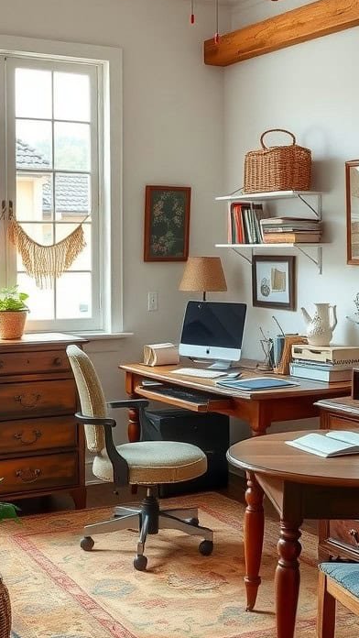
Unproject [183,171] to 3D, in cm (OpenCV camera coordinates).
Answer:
(3, -91, 574)

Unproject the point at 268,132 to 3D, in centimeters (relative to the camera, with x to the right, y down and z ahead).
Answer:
(50, -104, 516)

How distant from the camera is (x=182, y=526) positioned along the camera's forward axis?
4.24 m

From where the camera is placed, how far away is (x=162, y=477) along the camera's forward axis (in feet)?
13.2

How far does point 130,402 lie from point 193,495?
1051 mm

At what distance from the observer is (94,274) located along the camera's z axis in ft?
18.3

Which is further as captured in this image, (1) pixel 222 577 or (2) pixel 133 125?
(2) pixel 133 125

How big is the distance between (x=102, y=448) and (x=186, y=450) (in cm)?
39

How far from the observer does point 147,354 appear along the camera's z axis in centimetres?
529

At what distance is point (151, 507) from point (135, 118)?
2432mm

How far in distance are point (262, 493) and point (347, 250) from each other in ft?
5.95

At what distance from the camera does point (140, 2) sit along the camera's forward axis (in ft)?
18.0

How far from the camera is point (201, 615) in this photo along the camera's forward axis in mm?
3452

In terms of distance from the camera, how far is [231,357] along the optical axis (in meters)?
4.93

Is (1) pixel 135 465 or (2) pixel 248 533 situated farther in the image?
(1) pixel 135 465

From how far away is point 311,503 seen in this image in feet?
8.90

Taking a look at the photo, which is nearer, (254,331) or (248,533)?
(248,533)

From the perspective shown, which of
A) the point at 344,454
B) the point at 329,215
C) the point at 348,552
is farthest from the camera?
the point at 329,215

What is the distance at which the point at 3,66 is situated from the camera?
520cm

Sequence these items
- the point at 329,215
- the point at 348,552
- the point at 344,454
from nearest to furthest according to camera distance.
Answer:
the point at 344,454
the point at 348,552
the point at 329,215

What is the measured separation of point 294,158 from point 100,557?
89.0 inches

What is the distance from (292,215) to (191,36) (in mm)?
1363

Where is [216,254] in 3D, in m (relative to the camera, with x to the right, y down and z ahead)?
(0.24, -0.41, 5.91)
